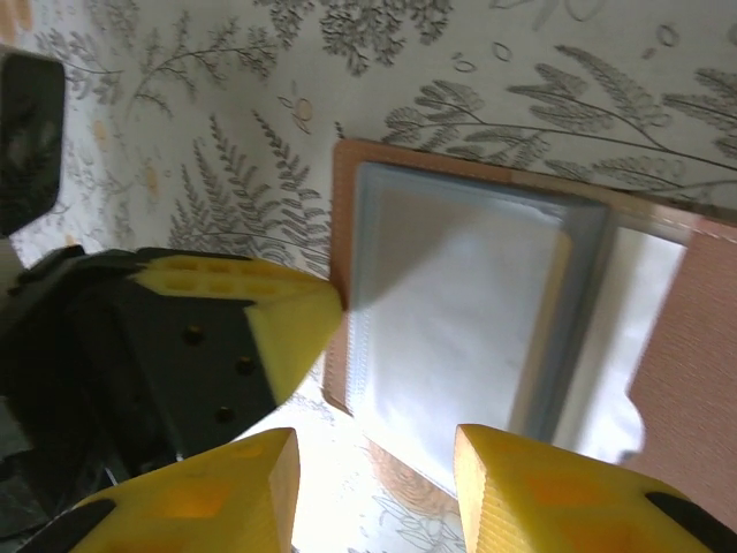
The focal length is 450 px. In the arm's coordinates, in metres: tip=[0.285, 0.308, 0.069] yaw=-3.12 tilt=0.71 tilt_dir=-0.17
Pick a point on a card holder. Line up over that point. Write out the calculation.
Card holder: at (684, 386)
Going straight down, the gripper lands at: (473, 367)
Error right in the picture: about 0.047 m
Error up in the picture: about 0.011 m, ignoring height (the point only appears below the landing spot because of the viewpoint)
Picture right, in the arm's axes = (cos(yaw), sin(yaw)) = (cos(-3.12), sin(-3.12)) = (-1.000, -0.022)
Picture up, in the arm's axes = (-sin(yaw), cos(yaw)) = (0.022, -1.000)
Move = error right * picture right + error up * picture up = 0.047 * (-1.000, -0.022) + 0.011 * (0.022, -1.000) = (-0.047, -0.012) m
Goal = tip + move = (0.285, 0.308) + (-0.047, -0.012) = (0.238, 0.296) m
Distance to move = sqrt((-0.047)^2 + (-0.012)^2) = 0.049 m
Lined up before moving (within 0.02 m)? 0.049 >= 0.02, so no
